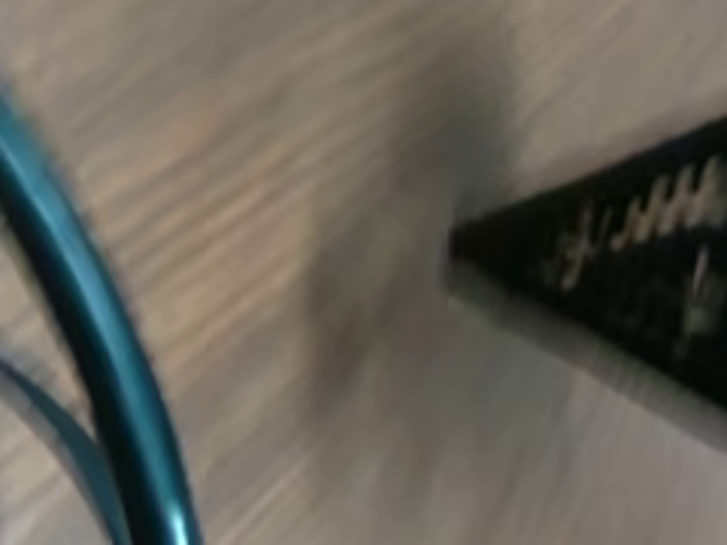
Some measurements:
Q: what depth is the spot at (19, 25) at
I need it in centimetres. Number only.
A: 20.5
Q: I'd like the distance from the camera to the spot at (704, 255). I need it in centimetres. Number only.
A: 20.9
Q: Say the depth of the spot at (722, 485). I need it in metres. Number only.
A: 0.487
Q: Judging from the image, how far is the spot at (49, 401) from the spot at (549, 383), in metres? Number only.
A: 0.216
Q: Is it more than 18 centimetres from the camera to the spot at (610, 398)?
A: Yes.
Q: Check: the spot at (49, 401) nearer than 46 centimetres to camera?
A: Yes.
